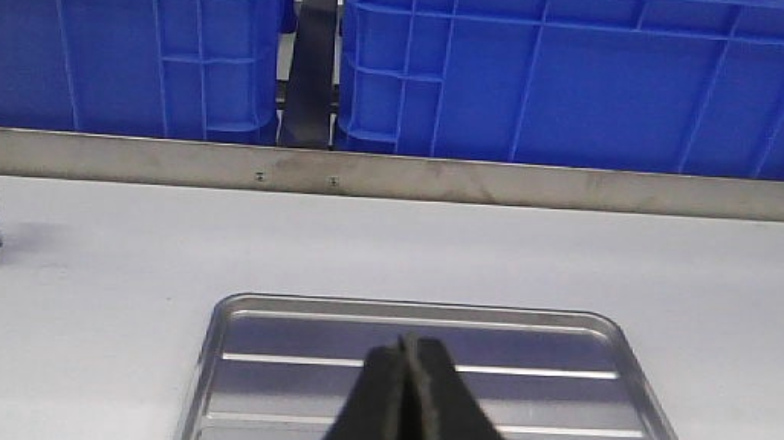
Looking down the gripper's axis, the fingertips are behind the silver-grey ridged tray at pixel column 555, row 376 by 25.5 centimetres.
Relative to the jaws, the side-to-side position of the silver-grey ridged tray is 8.4 centimetres right.
